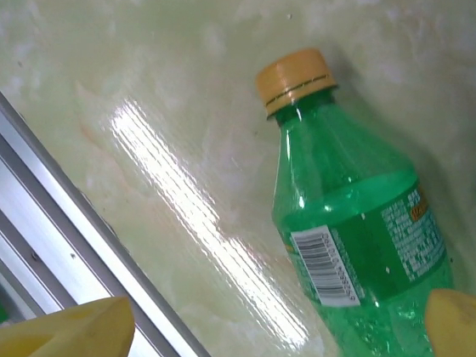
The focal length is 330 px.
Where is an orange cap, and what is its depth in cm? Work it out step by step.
Location: (292, 77)
Endpoints: (259, 94), (326, 64)
Size in pixels = √((326 − 259)² + (94 − 64)²) = 73 px
Actual size ≈ 2.9 cm
Depth = focal length × actual size / size in pixels = 330 × 2.9 / 73 = 13.1 cm
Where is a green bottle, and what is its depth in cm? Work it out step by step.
Location: (355, 256)
Endpoints: (288, 251), (424, 192)
Size in pixels = √((424 − 288)² + (251 − 192)²) = 148 px
Actual size ≈ 5.6 cm
Depth = focal length × actual size / size in pixels = 330 × 5.6 / 148 = 12.5 cm
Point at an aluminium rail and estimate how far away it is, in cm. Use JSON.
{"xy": [84, 222], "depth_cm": 18.3}
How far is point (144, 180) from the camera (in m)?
0.178
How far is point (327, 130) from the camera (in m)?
0.128
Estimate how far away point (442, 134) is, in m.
0.163
